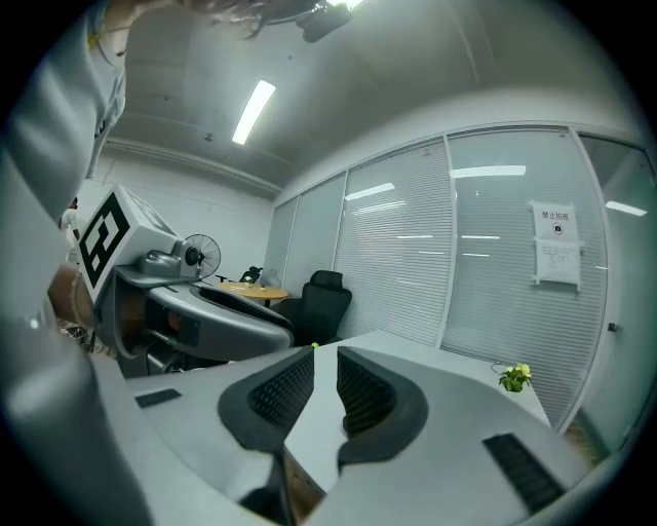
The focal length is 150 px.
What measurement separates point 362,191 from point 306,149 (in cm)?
195.8

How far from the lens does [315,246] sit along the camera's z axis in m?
1.88

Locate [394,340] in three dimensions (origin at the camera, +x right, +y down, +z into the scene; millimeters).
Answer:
(430, 486, 915)

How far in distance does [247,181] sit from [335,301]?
2.81 meters

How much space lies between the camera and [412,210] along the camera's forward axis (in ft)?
3.52

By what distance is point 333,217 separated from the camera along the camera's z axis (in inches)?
67.80

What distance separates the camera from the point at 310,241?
1.98 metres

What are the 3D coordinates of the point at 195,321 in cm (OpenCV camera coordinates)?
(-8.5, 3.5, 7.8)

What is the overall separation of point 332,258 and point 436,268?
39.57 inches

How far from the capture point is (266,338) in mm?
99

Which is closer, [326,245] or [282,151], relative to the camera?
[326,245]

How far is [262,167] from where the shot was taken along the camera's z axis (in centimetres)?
284.6

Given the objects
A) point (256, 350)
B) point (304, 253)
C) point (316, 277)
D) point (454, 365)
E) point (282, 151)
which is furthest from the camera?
point (282, 151)

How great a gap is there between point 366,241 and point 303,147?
245.3 cm

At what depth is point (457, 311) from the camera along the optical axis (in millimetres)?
775

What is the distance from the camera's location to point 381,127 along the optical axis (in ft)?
4.45

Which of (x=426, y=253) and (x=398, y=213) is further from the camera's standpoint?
(x=398, y=213)

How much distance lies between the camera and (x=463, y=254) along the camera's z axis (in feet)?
2.60

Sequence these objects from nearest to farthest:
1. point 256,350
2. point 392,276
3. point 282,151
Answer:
point 256,350 → point 392,276 → point 282,151

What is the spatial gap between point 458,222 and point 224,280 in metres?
3.34

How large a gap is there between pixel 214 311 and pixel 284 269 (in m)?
2.36

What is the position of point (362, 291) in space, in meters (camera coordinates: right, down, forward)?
(0.292, 0.215, 1.306)

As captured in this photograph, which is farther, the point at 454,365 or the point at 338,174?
the point at 338,174
